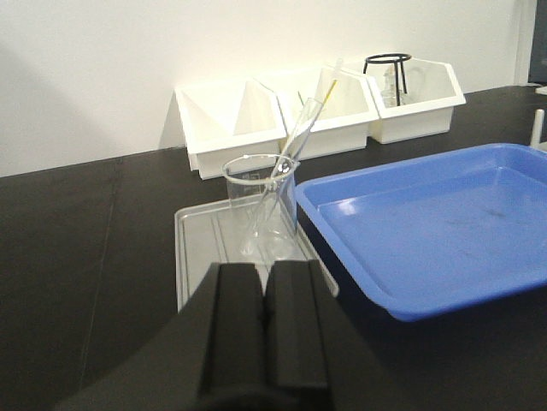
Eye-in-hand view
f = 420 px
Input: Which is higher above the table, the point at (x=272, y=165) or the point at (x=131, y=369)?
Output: It's the point at (x=131, y=369).
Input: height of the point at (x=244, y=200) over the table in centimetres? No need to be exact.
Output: Its height is 8 centimeters.
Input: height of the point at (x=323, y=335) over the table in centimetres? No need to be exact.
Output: Its height is 19 centimeters.
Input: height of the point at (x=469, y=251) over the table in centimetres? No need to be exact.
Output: It's 0 centimeters up.
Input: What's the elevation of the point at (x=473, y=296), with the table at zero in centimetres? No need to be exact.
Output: It's 3 centimeters up.
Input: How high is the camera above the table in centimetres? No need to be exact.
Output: The camera is at 26 centimeters.
